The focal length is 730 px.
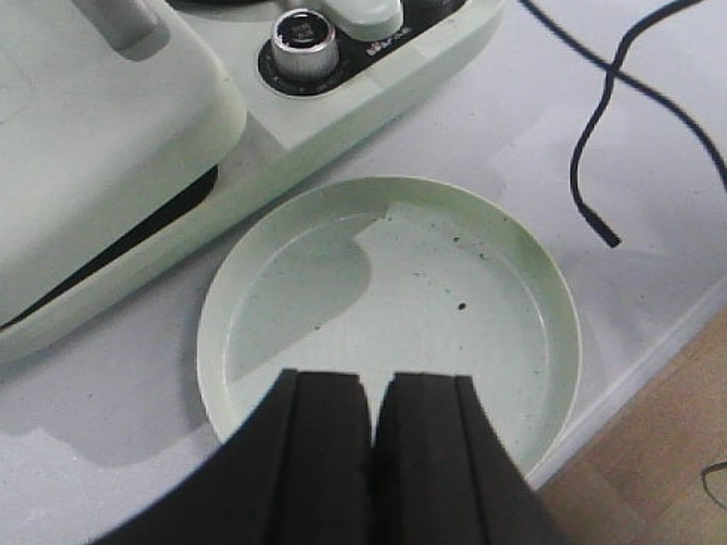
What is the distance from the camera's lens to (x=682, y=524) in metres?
1.049

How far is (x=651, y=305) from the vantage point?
0.381 metres

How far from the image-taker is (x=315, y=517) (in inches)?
3.19

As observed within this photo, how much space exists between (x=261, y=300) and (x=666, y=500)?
89.8 centimetres

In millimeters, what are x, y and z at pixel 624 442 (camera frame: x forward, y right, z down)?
(1108, 394, 257)

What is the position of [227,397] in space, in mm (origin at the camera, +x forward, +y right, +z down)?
(357, -66, 61)

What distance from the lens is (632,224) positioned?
1.328ft

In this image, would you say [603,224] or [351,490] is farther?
[603,224]

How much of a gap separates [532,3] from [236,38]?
8.27 inches

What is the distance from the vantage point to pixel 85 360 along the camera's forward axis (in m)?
0.374

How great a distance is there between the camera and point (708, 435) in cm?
110.8

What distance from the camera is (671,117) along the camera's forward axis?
1.446ft

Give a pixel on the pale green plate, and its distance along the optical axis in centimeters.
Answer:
(406, 294), 38.4 centimeters

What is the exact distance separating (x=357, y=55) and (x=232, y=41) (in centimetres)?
7.0

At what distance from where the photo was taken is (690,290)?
384 mm

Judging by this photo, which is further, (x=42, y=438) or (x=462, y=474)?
(x=42, y=438)

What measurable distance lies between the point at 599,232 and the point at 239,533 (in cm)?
36.0

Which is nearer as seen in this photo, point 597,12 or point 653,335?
point 653,335
